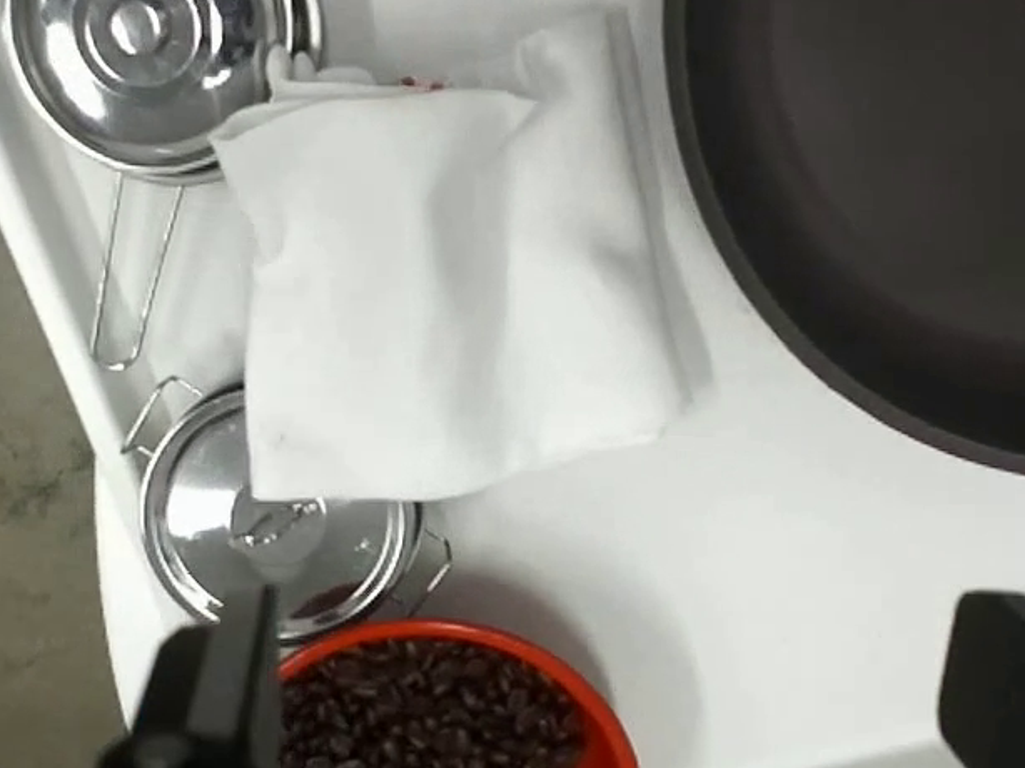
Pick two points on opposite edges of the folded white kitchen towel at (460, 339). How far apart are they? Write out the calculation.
Physical span ≈ 13.9 cm
Edges: (399, 88), (496, 482)
Span in the image = √((496 - 399)² + (482 - 88)²) = 406 px
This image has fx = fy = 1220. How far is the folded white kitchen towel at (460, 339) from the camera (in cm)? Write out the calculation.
Depth = focal length × physical span / span in the image = 1220 × 13.9 / 406 = 41.8 cm
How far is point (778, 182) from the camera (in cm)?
41.6
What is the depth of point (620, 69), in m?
0.418
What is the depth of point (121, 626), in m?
0.518
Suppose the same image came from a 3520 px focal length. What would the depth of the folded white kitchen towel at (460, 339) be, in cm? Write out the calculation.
Depth = focal length × physical span / span in the image = 3520 × 13.9 / 406 = 120.5 cm
